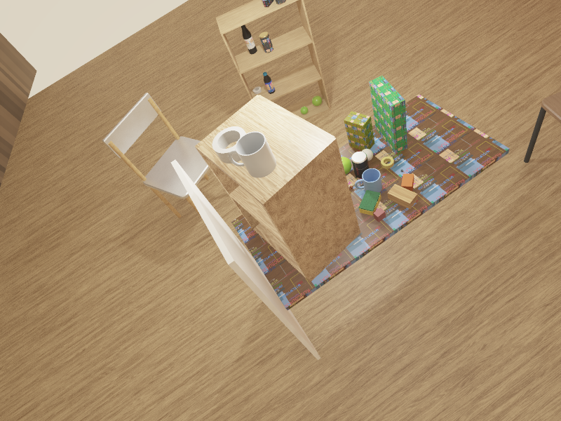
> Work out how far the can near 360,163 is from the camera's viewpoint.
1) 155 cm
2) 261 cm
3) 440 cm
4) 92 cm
1)
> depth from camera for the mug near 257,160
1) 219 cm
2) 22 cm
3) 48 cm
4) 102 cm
4)
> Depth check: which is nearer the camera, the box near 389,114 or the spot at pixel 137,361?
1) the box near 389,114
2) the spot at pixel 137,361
1)
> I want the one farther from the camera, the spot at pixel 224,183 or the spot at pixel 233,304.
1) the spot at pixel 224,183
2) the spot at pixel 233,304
2)
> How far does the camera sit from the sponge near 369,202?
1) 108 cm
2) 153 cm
2)
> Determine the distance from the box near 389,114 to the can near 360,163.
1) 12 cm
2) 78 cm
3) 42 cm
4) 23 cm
4)
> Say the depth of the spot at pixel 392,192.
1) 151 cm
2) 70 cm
1)
